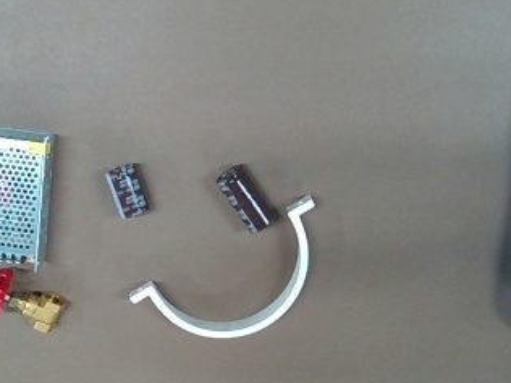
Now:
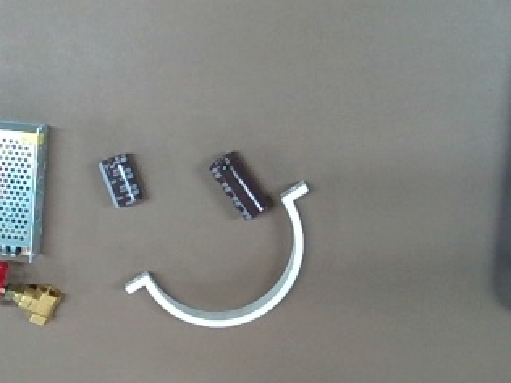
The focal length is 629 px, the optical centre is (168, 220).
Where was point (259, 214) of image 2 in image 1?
[265, 227]
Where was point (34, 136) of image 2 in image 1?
[41, 146]
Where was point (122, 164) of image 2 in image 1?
[129, 175]
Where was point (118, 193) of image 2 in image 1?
[125, 204]
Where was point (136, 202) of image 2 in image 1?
[142, 213]
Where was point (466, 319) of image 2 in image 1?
[467, 334]
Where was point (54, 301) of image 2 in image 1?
[58, 309]
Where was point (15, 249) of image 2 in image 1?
[20, 257]
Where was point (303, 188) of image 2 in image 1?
[309, 202]
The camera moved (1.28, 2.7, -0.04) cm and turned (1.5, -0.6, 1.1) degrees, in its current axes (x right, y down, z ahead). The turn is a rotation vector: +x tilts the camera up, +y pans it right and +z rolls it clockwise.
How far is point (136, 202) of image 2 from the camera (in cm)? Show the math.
Match in image 1: (142, 213)
Lens distortion: small
Corrected for the turn = (142, 213) rotated by (-1.5, 0.6, -1.1) degrees = (149, 230)
Shift in y = 230 - 202 = 28 px
Pixels from centre = 230 - 220 = 10 px
Depth = (focal length * move down - pixels from centre * move ahead) / shift = (629 * 2.7 - 10 * (-0.04)) / 28 = (1698.3 - (-0.4)) / 28 = 1698.7 / 28 = 60.7 cm
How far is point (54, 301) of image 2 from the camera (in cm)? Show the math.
Match in image 1: (58, 309)
Lens distortion: small
Corrected for the turn = (58, 309) rotated by (-1.5, 0.6, -1.1) degrees = (66, 328)
Shift in y = 328 - 301 = 27 px
Pixels from centre = 328 - 220 = 108 px
Depth = (focal length * move down - pixels from centre * move ahead) / shift = (629 * 2.7 - 108 * (-0.04)) / 27 = (1698.3 - (-4.32)) / 27 = 1702.62 / 27 = 63.1 cm
